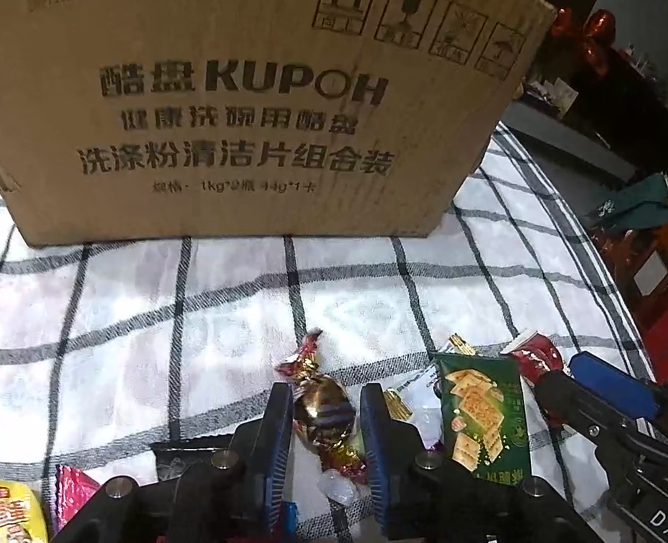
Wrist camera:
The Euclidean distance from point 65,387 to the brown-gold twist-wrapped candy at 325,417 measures 4 inches.
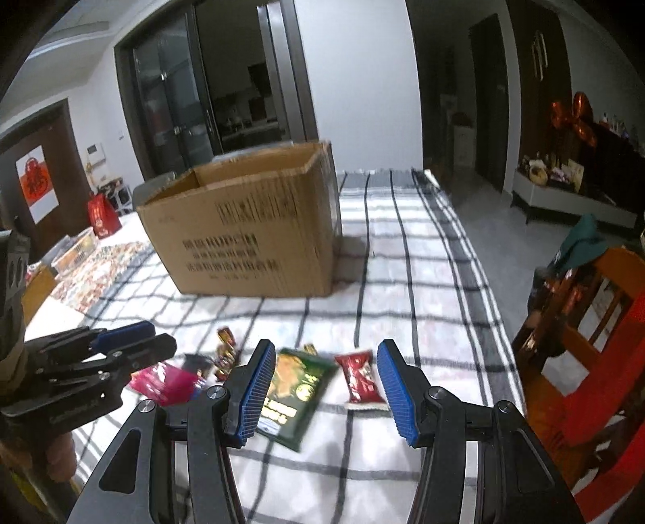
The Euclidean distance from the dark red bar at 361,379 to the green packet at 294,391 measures 2 inches.
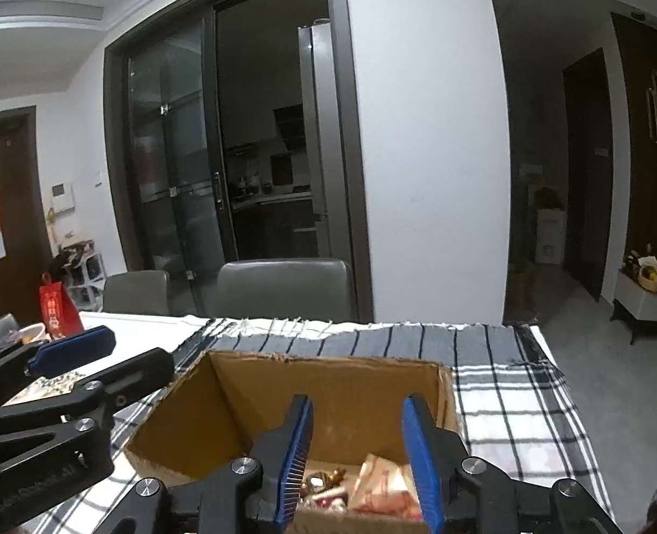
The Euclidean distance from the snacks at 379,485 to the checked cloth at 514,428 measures 8 inches.
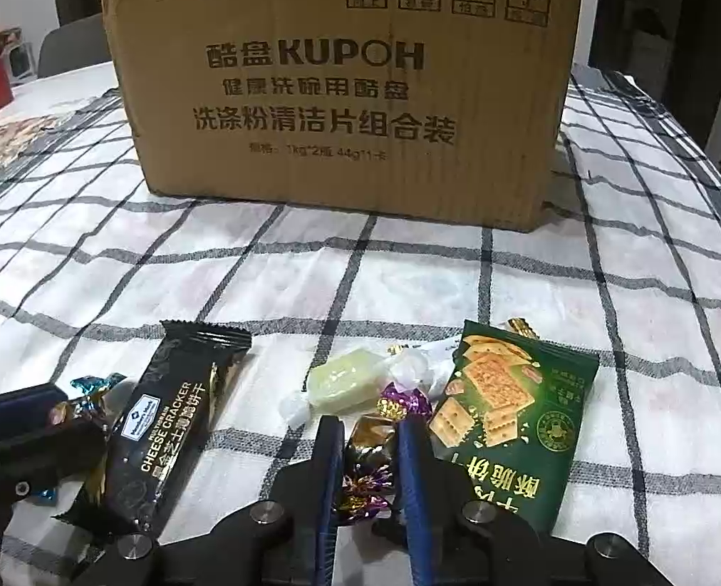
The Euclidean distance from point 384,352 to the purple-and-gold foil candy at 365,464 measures 2 inches.
